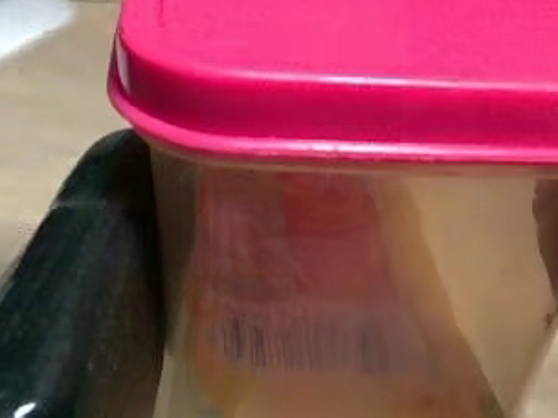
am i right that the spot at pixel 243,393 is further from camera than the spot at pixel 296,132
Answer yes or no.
yes
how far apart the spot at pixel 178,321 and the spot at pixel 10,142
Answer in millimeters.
226 millimetres
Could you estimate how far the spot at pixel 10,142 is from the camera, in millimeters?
294 millimetres
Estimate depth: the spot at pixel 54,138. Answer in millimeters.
303 millimetres
